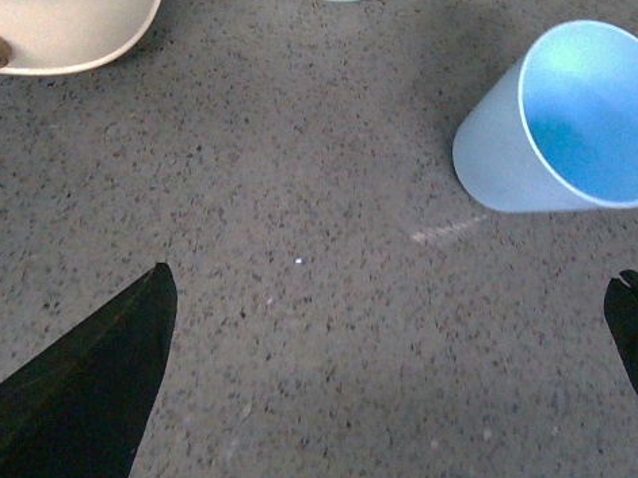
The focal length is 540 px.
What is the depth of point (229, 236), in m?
0.245
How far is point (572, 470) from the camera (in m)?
0.254
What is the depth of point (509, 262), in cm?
27.6
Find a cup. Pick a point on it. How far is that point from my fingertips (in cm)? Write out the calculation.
Where the fingertips would meet: pixel (385, 287), depth ≈ 10.2 cm
Cup: pixel (580, 130), depth ≈ 26.1 cm
Forward = object depth - fingertip depth = 26.1 - 10.2 = 15.9 cm
Right of the fingertips ≈ 10.9 cm
Down from the fingertips ≈ -4.2 cm
Distance = √(forward² + right² + down²) = √(15.9² + 10.9² + (-4.2)²) = 19.7 cm
